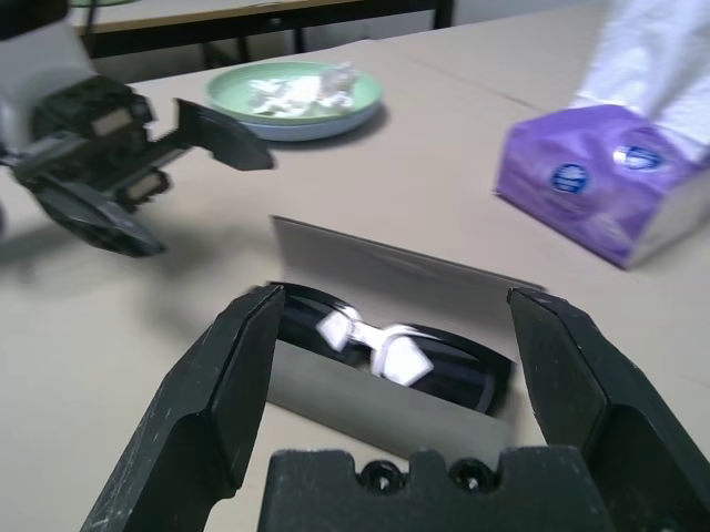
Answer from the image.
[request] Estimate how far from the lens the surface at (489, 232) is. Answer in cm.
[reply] 32.9 centimeters
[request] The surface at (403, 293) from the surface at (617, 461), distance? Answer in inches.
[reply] 7.1 inches
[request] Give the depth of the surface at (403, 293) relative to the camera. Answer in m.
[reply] 0.255 meters
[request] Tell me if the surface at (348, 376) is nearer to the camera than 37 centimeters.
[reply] yes
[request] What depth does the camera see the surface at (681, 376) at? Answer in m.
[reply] 0.229 meters
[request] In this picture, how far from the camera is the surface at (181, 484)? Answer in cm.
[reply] 7.3 centimeters
